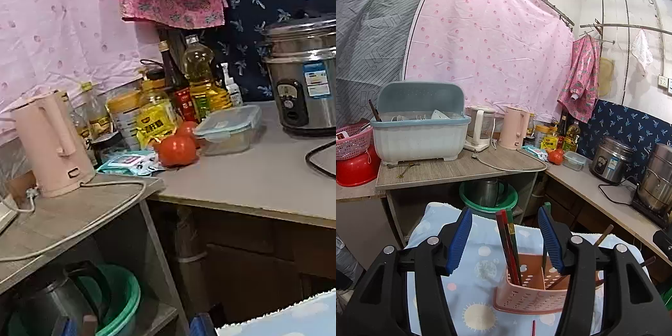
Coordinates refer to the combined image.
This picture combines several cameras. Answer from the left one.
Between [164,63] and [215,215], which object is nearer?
[215,215]

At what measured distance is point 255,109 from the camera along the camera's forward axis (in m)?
0.99

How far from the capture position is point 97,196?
861 mm

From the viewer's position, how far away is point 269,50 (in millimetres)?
874

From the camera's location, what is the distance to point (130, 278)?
3.046 ft

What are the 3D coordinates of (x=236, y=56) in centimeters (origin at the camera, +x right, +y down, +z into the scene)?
(23.5, -38.3, 131.5)

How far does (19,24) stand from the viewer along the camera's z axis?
100.8 cm

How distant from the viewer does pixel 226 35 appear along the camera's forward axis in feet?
4.24

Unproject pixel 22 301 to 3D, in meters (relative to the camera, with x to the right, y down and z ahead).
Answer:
(-0.331, 0.298, 0.828)

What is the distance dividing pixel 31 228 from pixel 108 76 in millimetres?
612

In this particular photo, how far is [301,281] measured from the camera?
81.6 centimetres

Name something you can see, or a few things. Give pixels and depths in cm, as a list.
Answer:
- rice cooker (317, 74): 79.8 cm

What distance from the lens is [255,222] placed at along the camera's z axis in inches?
33.29

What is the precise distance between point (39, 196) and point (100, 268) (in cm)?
25.2

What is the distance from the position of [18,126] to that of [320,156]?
2.271 feet

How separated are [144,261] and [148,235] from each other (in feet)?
0.29

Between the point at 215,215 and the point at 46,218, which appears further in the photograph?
the point at 215,215

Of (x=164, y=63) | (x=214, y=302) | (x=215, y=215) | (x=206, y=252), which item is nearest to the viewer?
(x=215, y=215)
